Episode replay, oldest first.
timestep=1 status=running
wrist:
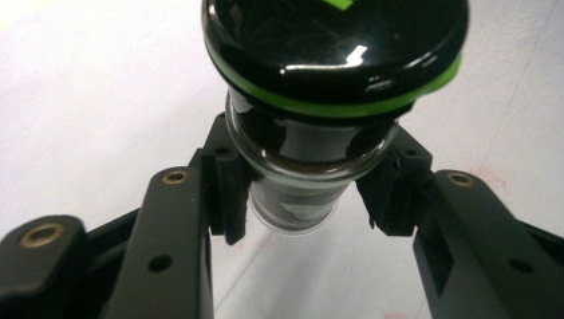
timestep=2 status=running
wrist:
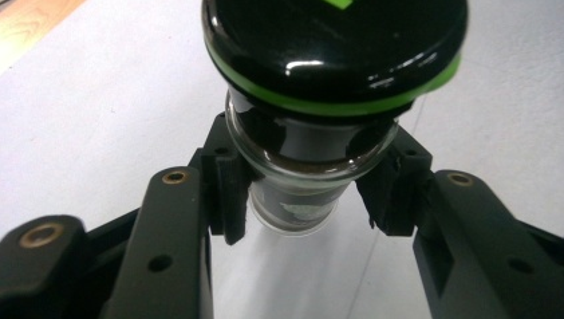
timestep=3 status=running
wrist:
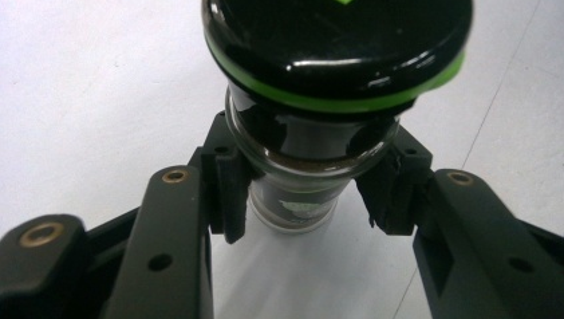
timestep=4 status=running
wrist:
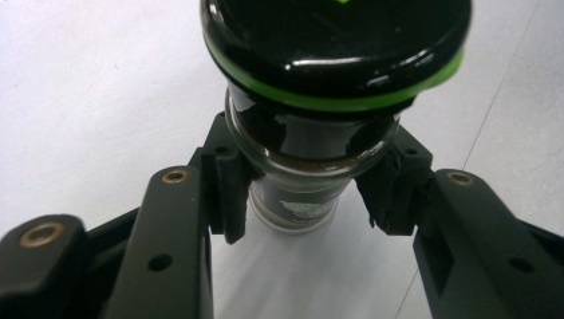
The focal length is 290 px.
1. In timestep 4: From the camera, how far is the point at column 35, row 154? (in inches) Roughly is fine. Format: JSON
{"estimate_in": 6}
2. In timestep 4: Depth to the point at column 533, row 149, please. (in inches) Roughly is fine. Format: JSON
{"estimate_in": 6}
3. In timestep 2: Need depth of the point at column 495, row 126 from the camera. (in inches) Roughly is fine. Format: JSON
{"estimate_in": 7}
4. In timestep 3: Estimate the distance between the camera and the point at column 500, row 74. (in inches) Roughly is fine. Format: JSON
{"estimate_in": 7}
